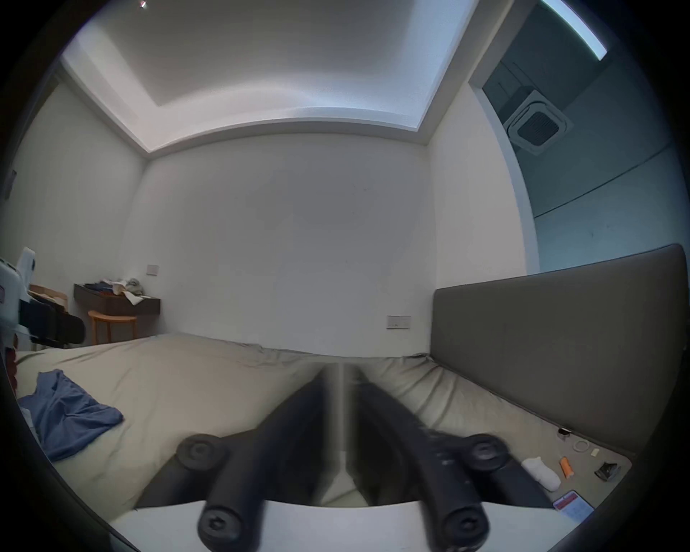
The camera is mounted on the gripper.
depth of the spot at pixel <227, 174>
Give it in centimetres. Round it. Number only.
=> 152
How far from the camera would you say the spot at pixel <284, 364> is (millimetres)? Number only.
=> 1067
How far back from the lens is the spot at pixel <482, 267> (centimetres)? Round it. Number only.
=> 94
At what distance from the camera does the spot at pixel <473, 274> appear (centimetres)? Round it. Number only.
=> 102
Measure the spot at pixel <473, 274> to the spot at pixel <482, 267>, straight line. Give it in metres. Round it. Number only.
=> 0.08
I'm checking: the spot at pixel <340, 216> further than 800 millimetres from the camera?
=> Yes
